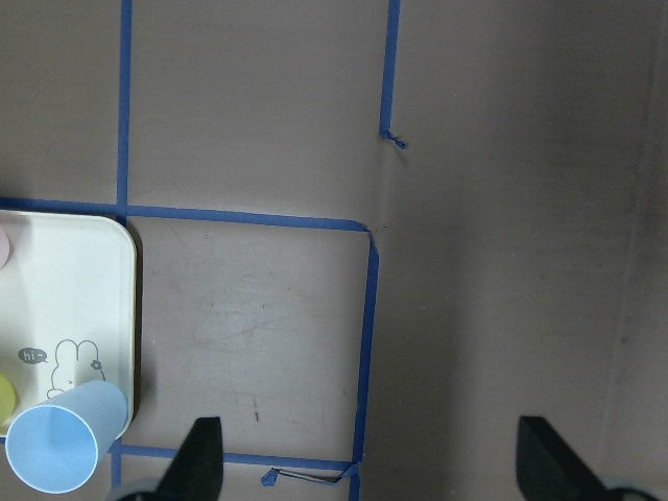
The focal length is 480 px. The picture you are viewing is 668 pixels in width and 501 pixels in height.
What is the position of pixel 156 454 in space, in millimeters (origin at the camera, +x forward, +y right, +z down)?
(483, -181, 202)

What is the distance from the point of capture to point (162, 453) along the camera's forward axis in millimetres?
483

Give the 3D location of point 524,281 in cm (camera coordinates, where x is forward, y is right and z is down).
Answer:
(45.7, 17.7, 2.7)

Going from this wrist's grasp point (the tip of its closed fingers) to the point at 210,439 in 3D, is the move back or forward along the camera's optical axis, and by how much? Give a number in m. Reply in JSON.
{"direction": "back", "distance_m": 0.029}

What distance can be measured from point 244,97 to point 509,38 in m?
0.244

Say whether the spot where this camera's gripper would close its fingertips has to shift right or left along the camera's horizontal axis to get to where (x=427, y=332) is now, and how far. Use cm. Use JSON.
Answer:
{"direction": "right", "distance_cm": 7.5}

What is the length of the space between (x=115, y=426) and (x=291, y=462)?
17.0 cm

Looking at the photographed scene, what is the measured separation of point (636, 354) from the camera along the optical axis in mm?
465

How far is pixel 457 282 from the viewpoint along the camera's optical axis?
0.458 m

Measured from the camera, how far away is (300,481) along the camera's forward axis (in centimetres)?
48.4

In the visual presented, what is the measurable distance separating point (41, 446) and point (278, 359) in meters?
0.221

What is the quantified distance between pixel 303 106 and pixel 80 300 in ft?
0.920

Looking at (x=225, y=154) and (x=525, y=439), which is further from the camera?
(x=225, y=154)

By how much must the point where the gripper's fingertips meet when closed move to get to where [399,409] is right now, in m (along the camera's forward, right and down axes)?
(0.314, 0.049, 0.096)

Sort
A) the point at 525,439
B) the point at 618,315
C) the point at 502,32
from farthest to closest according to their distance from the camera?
the point at 618,315 > the point at 502,32 > the point at 525,439

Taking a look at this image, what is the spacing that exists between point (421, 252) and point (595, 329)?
18.3 cm

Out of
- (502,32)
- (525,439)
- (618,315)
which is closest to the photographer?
(525,439)

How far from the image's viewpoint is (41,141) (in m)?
0.449

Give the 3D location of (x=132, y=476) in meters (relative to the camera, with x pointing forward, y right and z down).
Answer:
(0.487, -0.206, 0.226)

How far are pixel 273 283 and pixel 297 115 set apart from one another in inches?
6.22

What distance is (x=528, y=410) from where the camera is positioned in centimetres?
47.2

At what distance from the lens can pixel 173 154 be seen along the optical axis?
44.9cm

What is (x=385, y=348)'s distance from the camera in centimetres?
46.7

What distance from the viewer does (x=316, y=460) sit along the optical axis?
48.1 cm

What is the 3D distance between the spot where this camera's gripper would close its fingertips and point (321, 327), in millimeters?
307

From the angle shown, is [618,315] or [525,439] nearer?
[525,439]

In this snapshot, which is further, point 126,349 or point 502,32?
point 126,349
